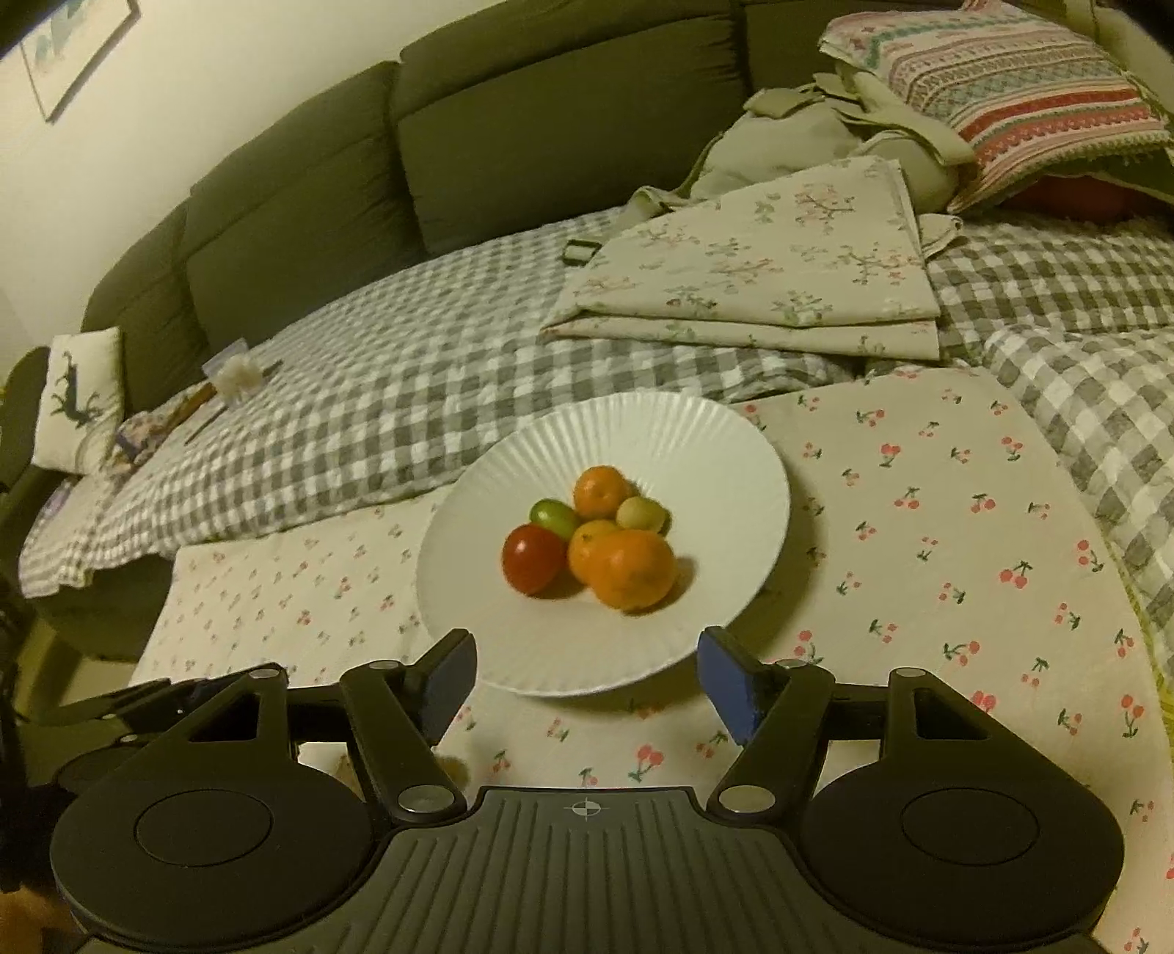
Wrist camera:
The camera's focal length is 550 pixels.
### Which vertical rule-of-thirds line is the cherry-print cloth located at x=938, y=529 farther from: left or right?
Left.

### If the robot turns its camera a little to the right, does the cherry-print cloth located at x=938, y=529 move toward the middle of the view?
Yes.

